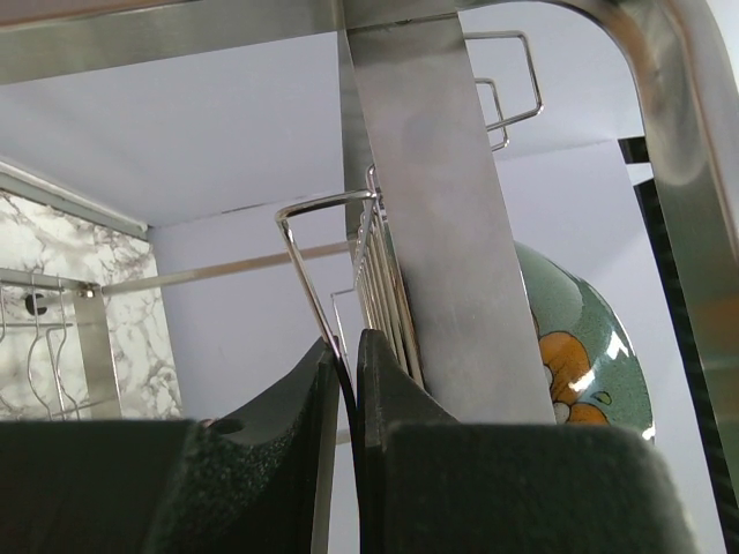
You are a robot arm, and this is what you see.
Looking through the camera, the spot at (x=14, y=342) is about 17.1 inches away.
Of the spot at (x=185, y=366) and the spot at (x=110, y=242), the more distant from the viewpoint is the spot at (x=185, y=366).
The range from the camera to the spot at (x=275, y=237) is 34.4 inches.
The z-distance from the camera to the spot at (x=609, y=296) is 33.9 inches.
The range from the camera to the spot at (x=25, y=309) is 18.1 inches.
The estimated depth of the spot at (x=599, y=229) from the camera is 34.5 inches.
